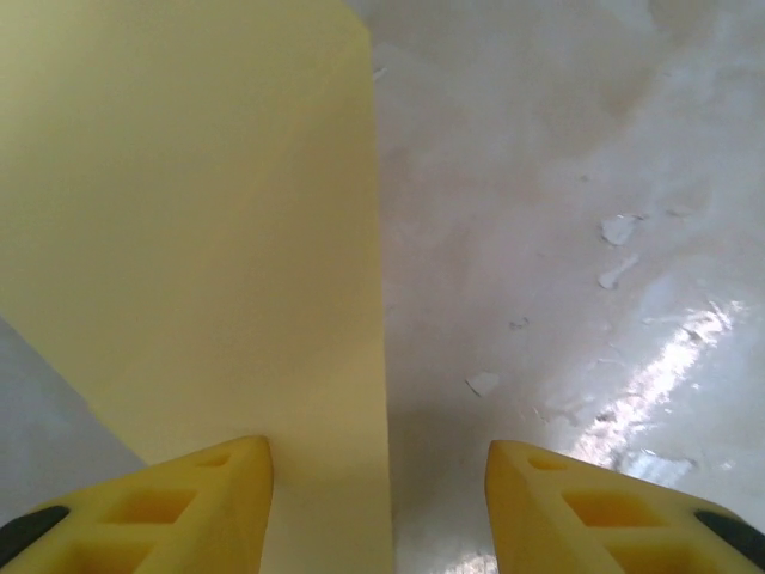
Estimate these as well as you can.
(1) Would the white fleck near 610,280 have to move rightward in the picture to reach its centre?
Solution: No
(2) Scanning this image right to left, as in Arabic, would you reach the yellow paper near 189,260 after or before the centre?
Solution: After
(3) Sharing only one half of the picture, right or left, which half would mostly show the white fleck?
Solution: Right
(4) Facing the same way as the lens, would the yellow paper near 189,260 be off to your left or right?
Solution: Left
